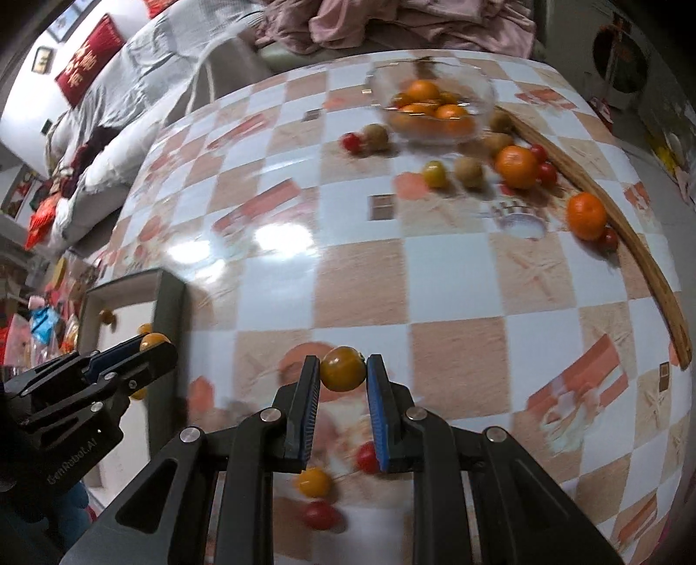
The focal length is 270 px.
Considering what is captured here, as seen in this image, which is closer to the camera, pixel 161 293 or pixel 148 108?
pixel 161 293

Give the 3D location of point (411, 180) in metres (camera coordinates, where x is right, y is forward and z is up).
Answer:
(0.059, 0.204, 0.097)

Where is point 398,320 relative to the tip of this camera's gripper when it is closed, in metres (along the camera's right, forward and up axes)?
(0.036, 0.043, 0.021)

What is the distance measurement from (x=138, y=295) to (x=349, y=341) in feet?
0.842

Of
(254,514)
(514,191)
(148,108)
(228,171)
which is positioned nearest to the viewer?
(254,514)

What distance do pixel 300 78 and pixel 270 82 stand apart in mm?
59

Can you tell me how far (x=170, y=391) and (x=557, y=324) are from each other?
313mm

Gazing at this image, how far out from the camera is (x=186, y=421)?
0.615 ft

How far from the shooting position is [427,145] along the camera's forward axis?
212 millimetres

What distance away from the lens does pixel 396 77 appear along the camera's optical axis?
0.208 meters

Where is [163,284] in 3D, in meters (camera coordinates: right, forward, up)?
(-0.159, 0.201, 0.011)

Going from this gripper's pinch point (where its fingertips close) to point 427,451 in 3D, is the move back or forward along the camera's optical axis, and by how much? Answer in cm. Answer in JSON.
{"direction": "back", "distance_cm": 7.2}

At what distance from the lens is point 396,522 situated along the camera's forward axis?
5.02 inches

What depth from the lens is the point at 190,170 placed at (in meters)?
0.303

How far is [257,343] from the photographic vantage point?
0.633 ft

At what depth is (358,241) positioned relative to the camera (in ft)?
0.649

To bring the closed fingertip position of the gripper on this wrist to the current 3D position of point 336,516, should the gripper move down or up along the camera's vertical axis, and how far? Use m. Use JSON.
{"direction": "down", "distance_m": 0.107}

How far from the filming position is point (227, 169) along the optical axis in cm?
27.4

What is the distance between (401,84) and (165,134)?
18.72 inches

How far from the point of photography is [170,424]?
0.182m

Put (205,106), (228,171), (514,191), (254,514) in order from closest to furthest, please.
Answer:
(254,514) → (514,191) → (228,171) → (205,106)

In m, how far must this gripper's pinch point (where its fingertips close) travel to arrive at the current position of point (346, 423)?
0.055

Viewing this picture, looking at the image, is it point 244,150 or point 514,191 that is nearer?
point 514,191

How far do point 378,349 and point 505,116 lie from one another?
249 mm

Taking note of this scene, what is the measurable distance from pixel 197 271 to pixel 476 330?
0.244 m

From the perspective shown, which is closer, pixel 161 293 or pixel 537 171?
pixel 537 171

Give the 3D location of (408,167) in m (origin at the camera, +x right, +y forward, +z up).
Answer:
(0.059, 0.209, 0.113)
